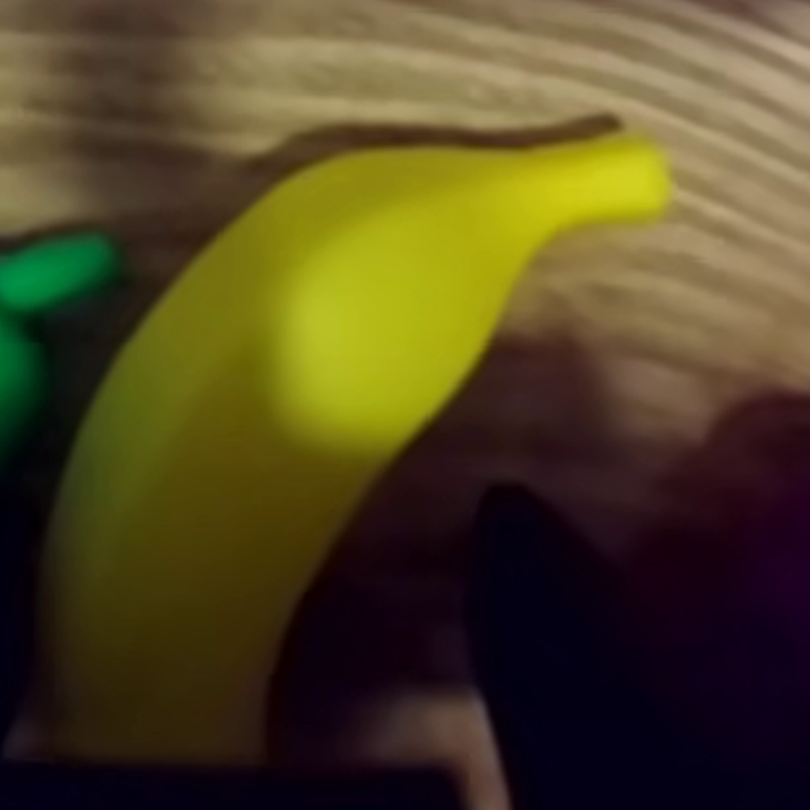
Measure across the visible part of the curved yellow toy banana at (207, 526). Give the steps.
Physical span ≈ 8.6 cm
Endpoints: (53, 733), (490, 148)
Span in pixels = √((490 − 53)² + (733 − 148)²) = 730 px
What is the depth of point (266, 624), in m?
0.108
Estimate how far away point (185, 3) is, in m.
0.125
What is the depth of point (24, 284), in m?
0.124
